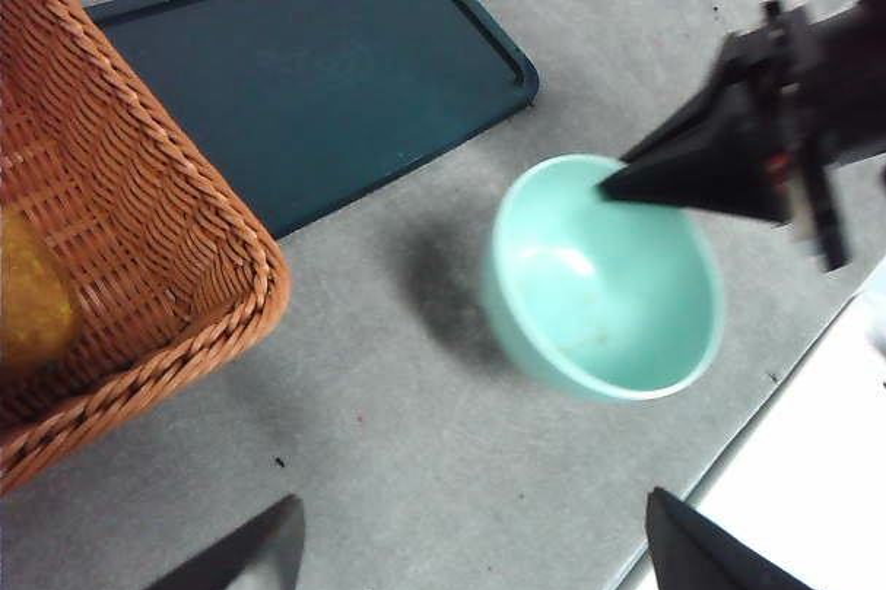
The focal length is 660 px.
Gripper frame: the wicker basket at (132, 221)'s up/down offset from the tool axis?
Answer:
Roughly 2.0cm up.
how far do the fingers have to go forward to get to the yellow-brown fruit at (29, 301)
Answer:
Something like 13.0cm.
Exercise: find the lateral displacement from the fingertips to the wicker basket at (132, 221).
Answer:
From here, 16.0cm left.
The yellow-brown fruit at (29, 301) is the target. How far do I shift sideways and vertically to align?
Answer:
About 16.6cm left and 0.3cm up.
What's the approach-axis offset to the wicker basket at (132, 221) from the fingertips?
Answer:
Approximately 20.2cm.
